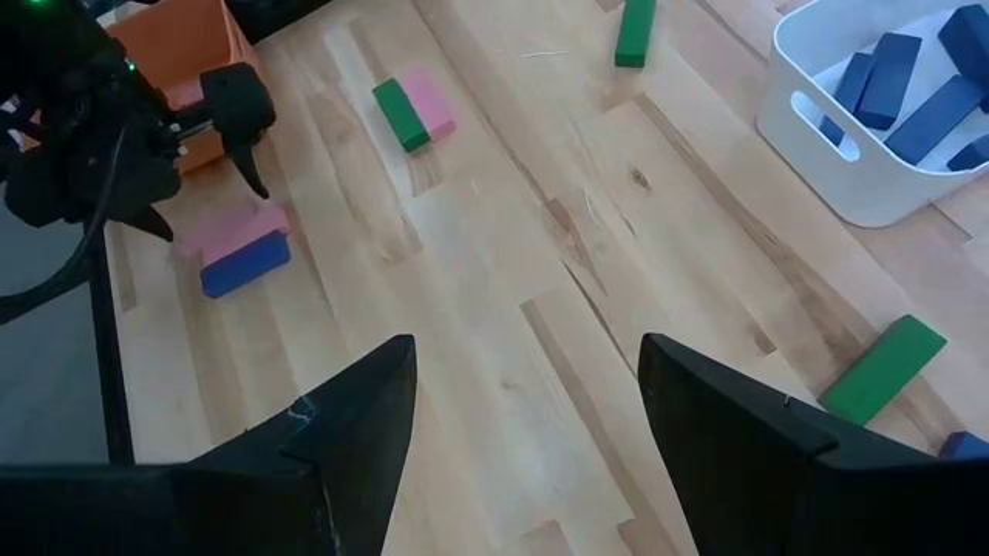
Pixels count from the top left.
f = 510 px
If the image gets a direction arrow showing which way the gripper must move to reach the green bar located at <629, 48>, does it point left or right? Right
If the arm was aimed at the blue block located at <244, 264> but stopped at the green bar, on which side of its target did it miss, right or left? Right
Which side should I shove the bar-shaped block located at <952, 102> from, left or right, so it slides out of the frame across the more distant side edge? Right
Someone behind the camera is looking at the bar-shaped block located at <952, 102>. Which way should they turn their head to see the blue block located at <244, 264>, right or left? Left
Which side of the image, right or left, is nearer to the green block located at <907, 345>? Right
